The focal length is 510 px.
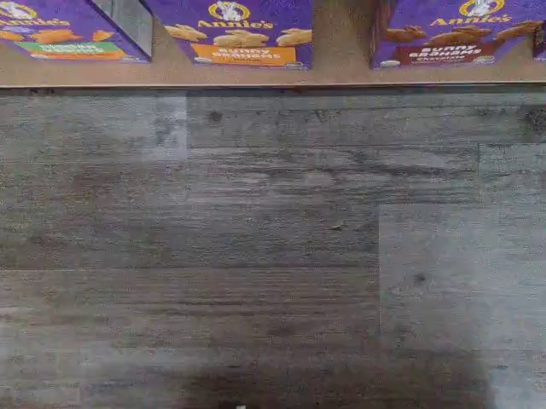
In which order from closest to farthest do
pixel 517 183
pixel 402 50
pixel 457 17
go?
pixel 457 17
pixel 402 50
pixel 517 183

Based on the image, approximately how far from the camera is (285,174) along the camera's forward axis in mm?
665

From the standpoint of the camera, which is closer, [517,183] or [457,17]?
[457,17]

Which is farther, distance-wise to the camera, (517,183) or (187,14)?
(517,183)

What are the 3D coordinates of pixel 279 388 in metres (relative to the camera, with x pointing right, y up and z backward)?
(-0.001, -0.224, -0.663)

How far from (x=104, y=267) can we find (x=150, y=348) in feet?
0.400

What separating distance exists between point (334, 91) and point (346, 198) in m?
0.139

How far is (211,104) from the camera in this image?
0.672 metres

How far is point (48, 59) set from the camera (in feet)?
1.945

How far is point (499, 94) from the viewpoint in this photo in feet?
2.137

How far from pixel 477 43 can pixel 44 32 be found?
0.416 metres

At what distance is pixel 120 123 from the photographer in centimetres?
67.9

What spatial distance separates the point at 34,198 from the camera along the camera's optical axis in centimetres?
68.4

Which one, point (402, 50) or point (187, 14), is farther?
point (402, 50)

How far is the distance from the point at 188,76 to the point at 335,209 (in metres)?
0.244

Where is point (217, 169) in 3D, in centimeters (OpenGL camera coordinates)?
(-8.3, 5.8, -67.1)

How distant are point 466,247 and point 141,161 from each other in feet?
1.417

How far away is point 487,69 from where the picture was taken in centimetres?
58.5

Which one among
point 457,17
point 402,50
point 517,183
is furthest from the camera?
point 517,183

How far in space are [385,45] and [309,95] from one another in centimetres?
17.4

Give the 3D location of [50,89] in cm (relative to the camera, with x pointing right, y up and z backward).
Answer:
(-30.3, 16.3, -68.3)

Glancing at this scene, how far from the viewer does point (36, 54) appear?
0.572 metres

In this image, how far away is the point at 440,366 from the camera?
0.650 metres
